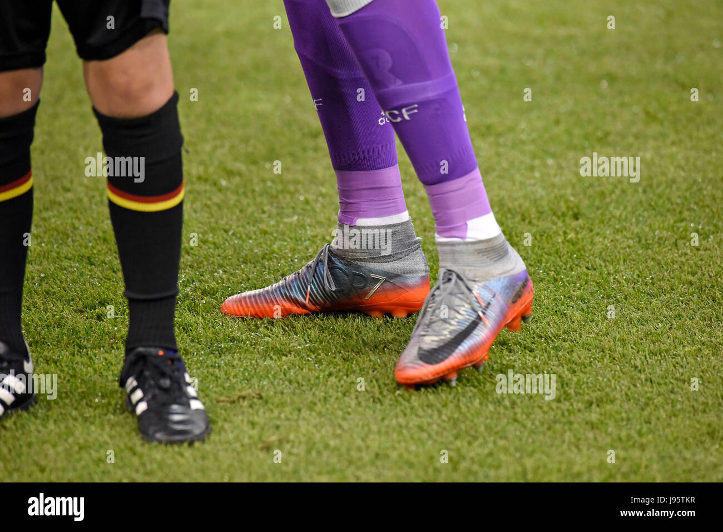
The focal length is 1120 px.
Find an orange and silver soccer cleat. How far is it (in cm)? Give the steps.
Position in the image: (342, 286)
Edge pixels: (221, 307), (428, 275)
Apparent size = √((428 - 221)² + (307 - 275)²) = 209 px
Real size ≈ 31.6 cm
Distance from the camera = focal length × real size / apparent size = 1120 × 31.6 / 209 = 169.3 cm
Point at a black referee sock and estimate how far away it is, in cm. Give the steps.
Position in the image: (146, 217)
Edge pixels: (142, 117), (152, 345)
Apparent size = √((152 - 142)² + (345 - 117)²) = 228 px
Real size ≈ 28.6 cm
Distance from the camera = focal length × real size / apparent size = 1120 × 28.6 / 228 = 140.5 cm
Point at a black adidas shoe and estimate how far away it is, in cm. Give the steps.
Position in the image: (163, 397)
Edge pixels: (134, 349), (192, 443)
Apparent size = √((192 - 134)² + (443 - 349)²) = 110 px
Real size ≈ 13.9 cm
Distance from the camera = focal length × real size / apparent size = 1120 × 13.9 / 110 = 141.5 cm
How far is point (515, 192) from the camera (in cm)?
220.5
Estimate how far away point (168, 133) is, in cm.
138.3
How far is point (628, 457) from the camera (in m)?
1.353
